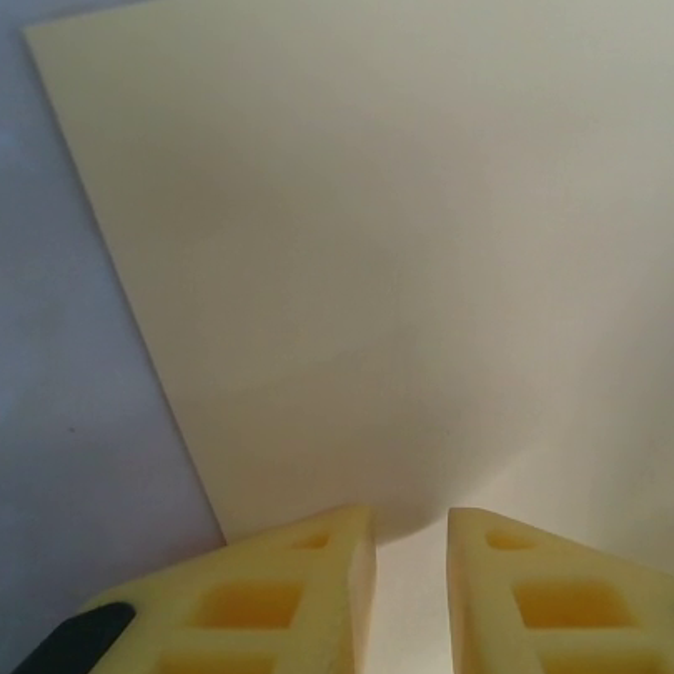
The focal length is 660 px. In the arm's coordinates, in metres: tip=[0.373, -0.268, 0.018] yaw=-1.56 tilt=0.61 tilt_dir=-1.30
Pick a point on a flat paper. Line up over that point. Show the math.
Flat paper: pixel (415, 227)
Spot straight below the gripper: (396, 525)
Gap right in the picture ≈ 0.002 m
Gap up in the picture ≈ 0.045 m
Picture right, in the arm's axes = (cos(yaw), sin(yaw)) = (cos(-1.56), sin(-1.56)) = (0.011, -1.000)
Picture up, in the arm's axes = (-sin(yaw), cos(yaw)) = (1.000, 0.011)
Move = gap right * picture right + gap up * picture up = 0.002 * (0.011, -1.000) + 0.045 * (1.000, 0.011) = (0.045, -0.002) m
Target = tip + move = (0.373, -0.268) + (0.045, -0.002) = (0.418, -0.270) m
Distance to move = sqrt(0.045^2 + (-0.002)^2) = 0.045 m
Lined up already (within 0.02 m)? 0.045 >= 0.02, so no
